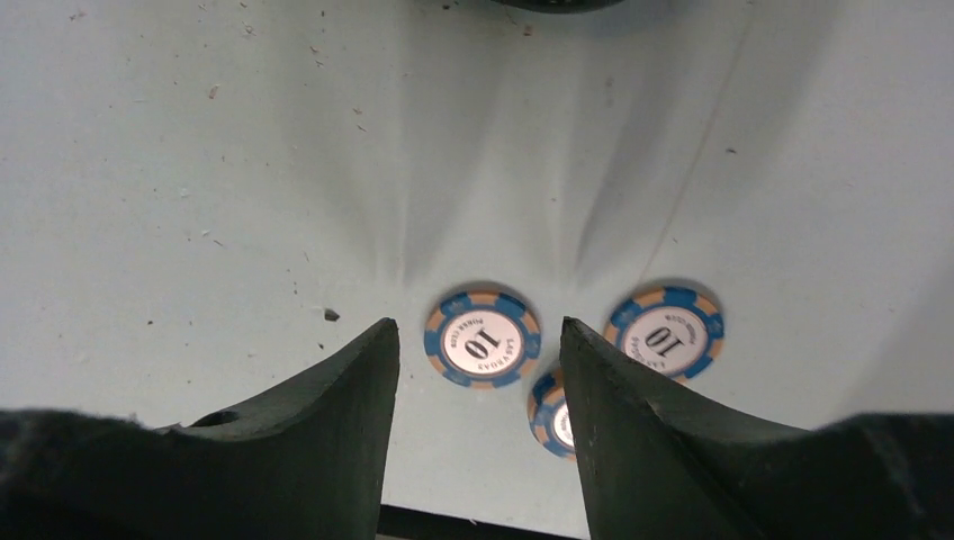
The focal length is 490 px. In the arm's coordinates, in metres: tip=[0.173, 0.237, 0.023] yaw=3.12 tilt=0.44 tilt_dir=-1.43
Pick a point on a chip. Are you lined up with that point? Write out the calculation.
Chip: at (482, 334)
Where the gripper would land: (482, 308)
Gap right in the picture ≈ 0.000 m
Gap up in the picture ≈ -0.011 m
Picture right, in the arm's axes = (cos(yaw), sin(yaw)) = (cos(3.12), sin(3.12)) = (-1.000, 0.022)
Picture up, in the arm's axes = (-sin(yaw), cos(yaw)) = (-0.022, -1.000)
Move = gap right × picture right + gap up × picture up = 0.000 × (-1.000, 0.022) + (-0.011) × (-0.022, -1.000) = (0.000, 0.011) m
Goal = tip + move = (0.173, 0.237) + (0.000, 0.011) = (0.173, 0.248) m
Length of the move = √(0.000² + 0.011²) = 0.011 m
Lined up (within 0.02 m)? 0.011 < 0.02, so yes
